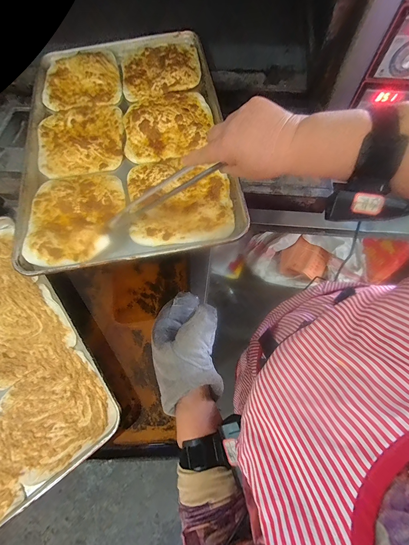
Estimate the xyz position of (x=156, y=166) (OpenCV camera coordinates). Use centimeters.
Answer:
(-9.1, -20.3, 47.2)

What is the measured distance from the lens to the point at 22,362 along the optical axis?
1.721 ft

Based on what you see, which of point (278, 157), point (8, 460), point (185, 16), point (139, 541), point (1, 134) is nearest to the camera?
point (278, 157)

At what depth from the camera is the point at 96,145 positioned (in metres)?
0.51

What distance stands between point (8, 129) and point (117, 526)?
146.0cm

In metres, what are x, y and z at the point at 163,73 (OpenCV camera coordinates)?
(-0.094, -0.454, 0.560)

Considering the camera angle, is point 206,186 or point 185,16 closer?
point 206,186

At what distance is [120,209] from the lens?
457 mm

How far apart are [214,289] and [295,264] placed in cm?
44.2

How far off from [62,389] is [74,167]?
1.480ft

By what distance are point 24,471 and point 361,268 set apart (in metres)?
1.23

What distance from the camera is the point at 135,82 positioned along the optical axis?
57.9 cm

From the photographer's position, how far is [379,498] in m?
0.14

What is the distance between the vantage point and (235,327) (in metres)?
1.33

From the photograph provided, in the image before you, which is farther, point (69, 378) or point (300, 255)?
point (300, 255)

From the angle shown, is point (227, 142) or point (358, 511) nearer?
point (358, 511)

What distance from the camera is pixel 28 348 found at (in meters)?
0.54

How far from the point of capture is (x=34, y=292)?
58.5 centimetres

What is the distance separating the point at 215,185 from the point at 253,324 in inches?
39.95

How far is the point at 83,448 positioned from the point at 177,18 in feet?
3.40

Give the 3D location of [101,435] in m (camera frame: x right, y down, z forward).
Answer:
(-0.193, 0.307, 0.463)

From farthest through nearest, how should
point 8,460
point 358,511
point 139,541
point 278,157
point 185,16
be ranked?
1. point 139,541
2. point 185,16
3. point 8,460
4. point 278,157
5. point 358,511

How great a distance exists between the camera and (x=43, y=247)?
0.42m
